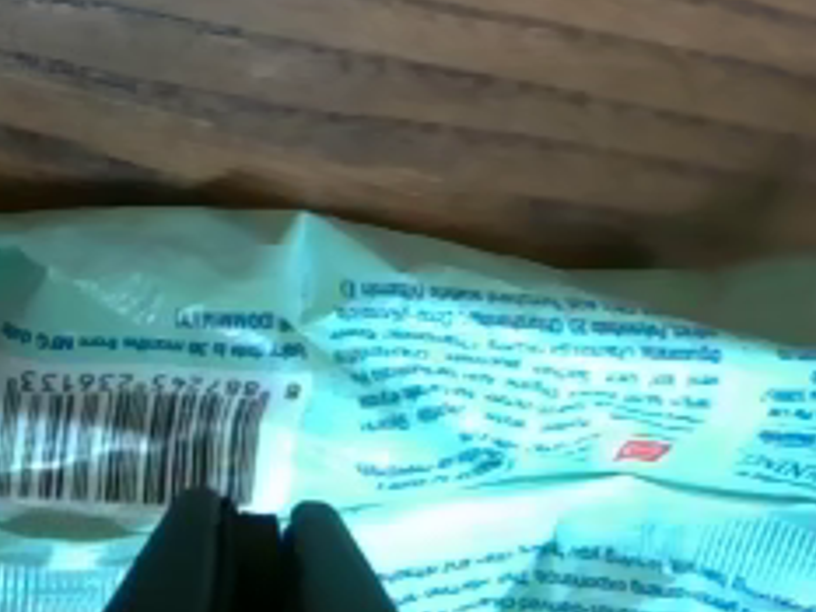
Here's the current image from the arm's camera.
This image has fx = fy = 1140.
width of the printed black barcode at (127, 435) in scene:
1.1 cm
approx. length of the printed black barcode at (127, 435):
2.4 cm
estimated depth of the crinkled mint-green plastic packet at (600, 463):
12.5 cm
